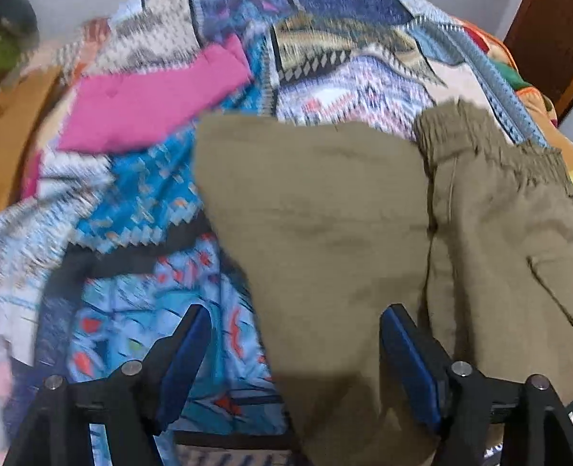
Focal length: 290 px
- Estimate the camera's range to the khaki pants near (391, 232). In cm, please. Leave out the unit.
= 13.0
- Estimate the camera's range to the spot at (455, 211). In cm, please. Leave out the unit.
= 12.3
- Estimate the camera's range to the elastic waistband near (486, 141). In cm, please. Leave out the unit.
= 14.1
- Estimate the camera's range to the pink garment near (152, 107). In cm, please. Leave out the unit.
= 30.1
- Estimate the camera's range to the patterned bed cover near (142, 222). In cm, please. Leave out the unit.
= 22.5
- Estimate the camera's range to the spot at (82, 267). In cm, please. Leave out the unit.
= 20.6
